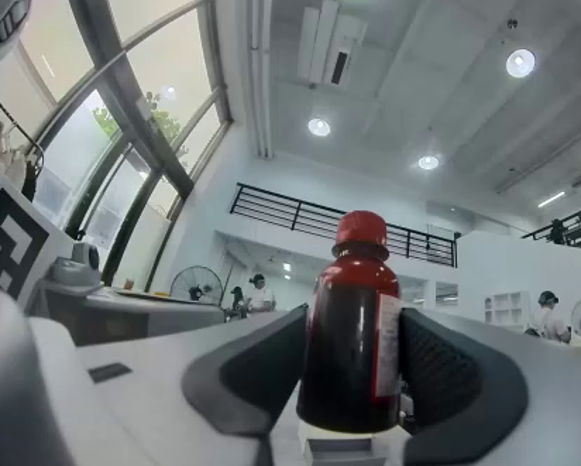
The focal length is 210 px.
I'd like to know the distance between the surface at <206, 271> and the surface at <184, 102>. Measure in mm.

approximately 2608 millimetres

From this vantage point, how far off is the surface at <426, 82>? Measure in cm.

approximately 324.2 centimetres

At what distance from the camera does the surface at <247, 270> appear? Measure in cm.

approximately 854.3 centimetres

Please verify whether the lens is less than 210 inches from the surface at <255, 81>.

yes

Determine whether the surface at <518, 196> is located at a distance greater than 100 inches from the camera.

yes

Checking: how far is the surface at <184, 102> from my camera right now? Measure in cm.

approximately 290.5 centimetres

